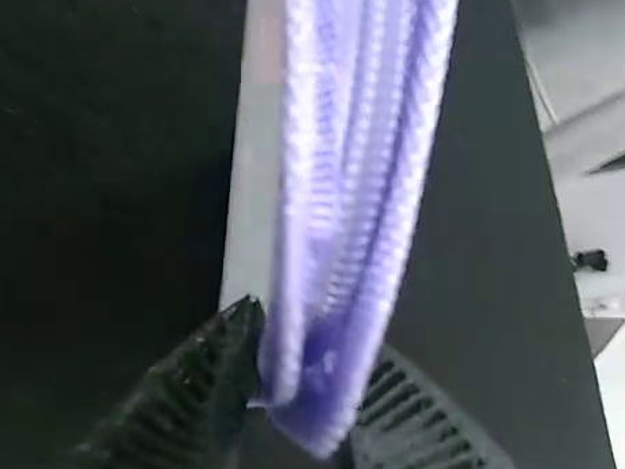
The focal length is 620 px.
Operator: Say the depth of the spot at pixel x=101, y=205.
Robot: Approximately 23.8 cm.
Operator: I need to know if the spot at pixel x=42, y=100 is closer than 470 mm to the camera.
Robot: Yep
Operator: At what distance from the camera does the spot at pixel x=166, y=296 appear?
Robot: Roughly 25.0 cm from the viewpoint.
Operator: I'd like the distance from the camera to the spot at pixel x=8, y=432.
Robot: Around 20.9 cm.
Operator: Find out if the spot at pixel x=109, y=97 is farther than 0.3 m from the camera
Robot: Nope
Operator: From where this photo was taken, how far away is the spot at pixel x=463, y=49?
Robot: The depth is 39.5 cm.
